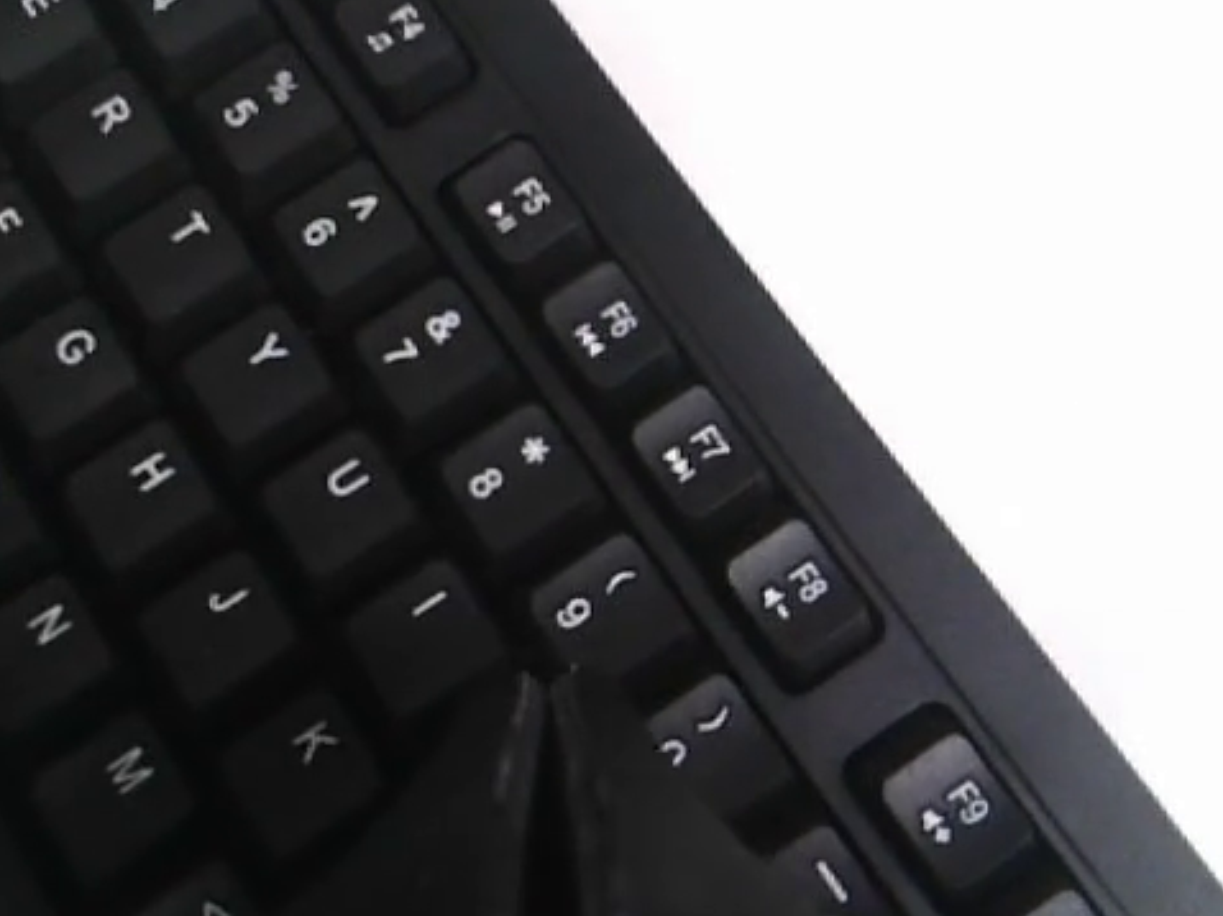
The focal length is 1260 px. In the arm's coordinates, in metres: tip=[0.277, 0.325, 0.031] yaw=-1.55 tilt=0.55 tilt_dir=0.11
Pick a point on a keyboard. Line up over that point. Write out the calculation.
Keyboard: at (264, 367)
Where the gripper would land: (546, 814)
Gap right in the image ≈ -0.036 m
Gap up in the image ≈ 0.053 m
Image right, in the arm's axes = (cos(yaw), sin(yaw)) = (cos(-1.55), sin(-1.55)) = (0.021, -1.000)
Image up, in the arm's axes = (-sin(yaw), cos(yaw)) = (1.000, 0.021)
Move = gap right × image right + gap up × image up = -0.036 × (0.021, -1.000) + 0.053 × (1.000, 0.021) = (0.052, 0.037) m
Goal = tip + move = (0.277, 0.325) + (0.052, 0.037) = (0.329, 0.362) m
Length of the move = √(0.052² + 0.037²) = 0.064 m
Lined up before the move (within 0.02 m)? 0.064 ≥ 0.02, so no
